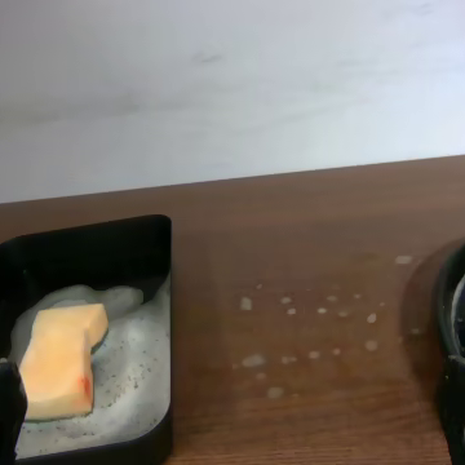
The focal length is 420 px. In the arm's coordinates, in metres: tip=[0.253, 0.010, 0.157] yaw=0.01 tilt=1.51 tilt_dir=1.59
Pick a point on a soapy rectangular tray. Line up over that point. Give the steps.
Soapy rectangular tray: at (98, 242)
Going straight down, the gripper lands: below the image
Error right in the image ≈ -0.161 m
Error up in the image ≈ 0.317 m
Image right, in the arm's axes = (cos(yaw), sin(yaw)) = (cos(0.01), sin(0.01)) = (1.000, 0.010)
Image up, in the arm's axes = (-sin(yaw), cos(yaw)) = (-0.010, 1.000)
Move = error right * image right + error up * image up = -0.161 * (1.000, 0.010) + 0.317 * (-0.010, 1.000) = (-0.164, 0.315) m
Goal = tip + move = (0.253, 0.010) + (-0.164, 0.315) = (0.089, 0.325) m
Distance to move = sqrt((-0.164)^2 + 0.315^2) = 0.355 m
Lined up before moving (within 0.02 m)? 0.355 >= 0.02, so no
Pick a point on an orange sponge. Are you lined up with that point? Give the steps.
Orange sponge: at (61, 359)
Going straight down, the gripper lands: below the image
Error right in the image ≈ -0.136 m
Error up in the image ≈ 0.142 m
Image right, in the arm's axes = (cos(yaw), sin(yaw)) = (cos(0.01), sin(0.01)) = (1.000, 0.010)
Image up, in the arm's axes = (-sin(yaw), cos(yaw)) = (-0.010, 1.000)
Move = error right * image right + error up * image up = -0.136 * (1.000, 0.010) + 0.142 * (-0.010, 1.000) = (-0.137, 0.141) m
Goal = tip + move = (0.253, 0.010) + (-0.137, 0.141) = (0.116, 0.151) m
Distance to move = sqrt((-0.137)^2 + 0.141^2) = 0.197 m
Lined up (within 0.02 m)? 0.197 >= 0.02, so no
